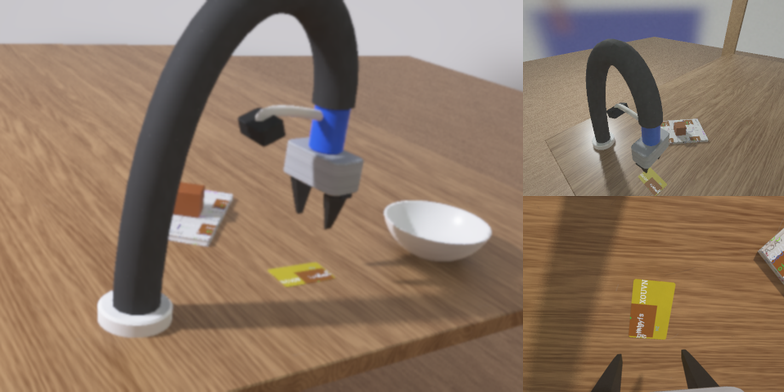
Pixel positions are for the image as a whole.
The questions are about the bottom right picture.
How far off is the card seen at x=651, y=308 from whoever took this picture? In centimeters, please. The card seen at x=651, y=308 sits about 24.5 cm away.
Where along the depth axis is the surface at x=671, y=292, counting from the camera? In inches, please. Its depth is about 9.4 in.
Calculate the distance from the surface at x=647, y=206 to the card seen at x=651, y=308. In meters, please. roughly 0.124 m
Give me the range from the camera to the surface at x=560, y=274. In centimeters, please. I'd say 22.2 cm.
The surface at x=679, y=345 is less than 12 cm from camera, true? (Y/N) N
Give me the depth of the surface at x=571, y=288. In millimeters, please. About 229 mm from the camera.
